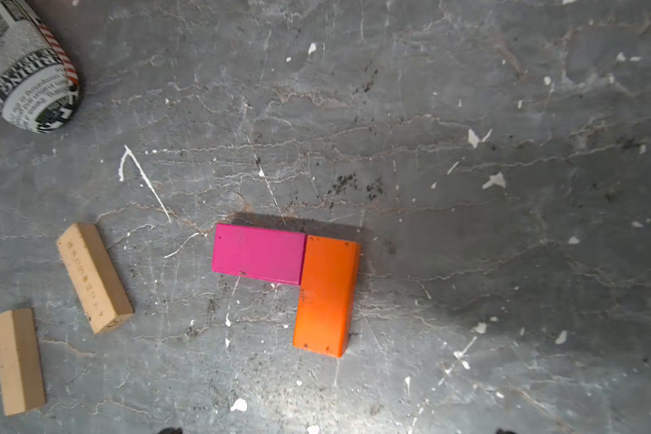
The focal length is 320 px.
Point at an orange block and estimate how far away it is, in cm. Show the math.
Position in the image: (332, 257)
Edge pixels: (300, 293), (352, 300)
Span in the image = √((352 - 300)² + (300 - 293)²) = 52 px
True span ≈ 3.0 cm
Distance from the camera = focal length · true span / span in the image = 320 · 3.0 / 52 = 18.5 cm
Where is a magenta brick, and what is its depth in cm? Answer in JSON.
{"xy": [253, 253], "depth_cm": 18.8}
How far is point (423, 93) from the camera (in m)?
0.178
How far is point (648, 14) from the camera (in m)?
0.150
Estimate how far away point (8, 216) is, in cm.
27.2
